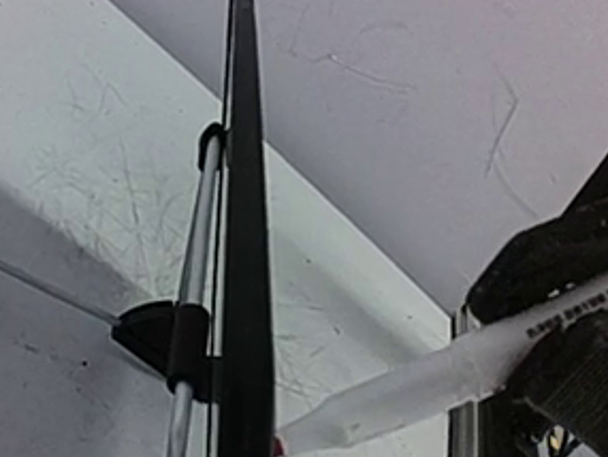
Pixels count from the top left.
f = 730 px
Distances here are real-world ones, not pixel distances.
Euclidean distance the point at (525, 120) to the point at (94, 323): 53.9 cm
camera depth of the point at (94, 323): 37.0 cm
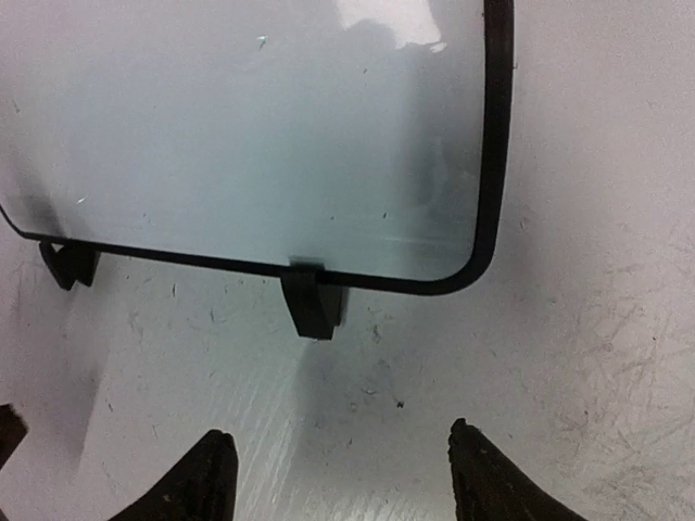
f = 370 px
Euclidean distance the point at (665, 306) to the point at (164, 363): 23.1 cm
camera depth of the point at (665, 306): 11.5 cm
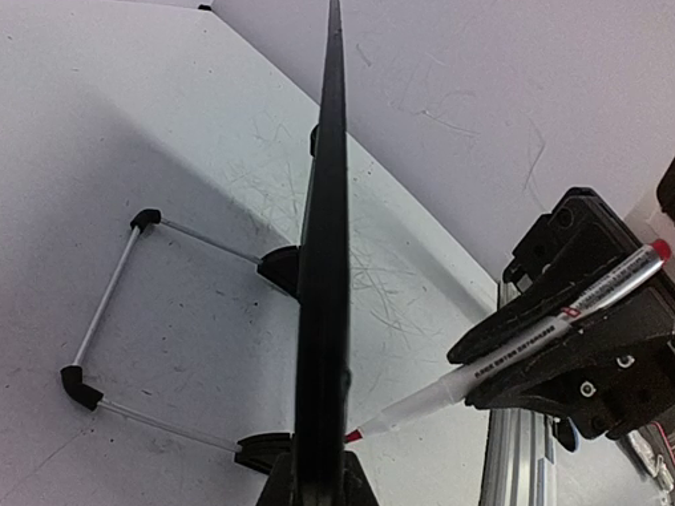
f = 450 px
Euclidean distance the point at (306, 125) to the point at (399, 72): 19.7 cm
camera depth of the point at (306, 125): 63.5 cm
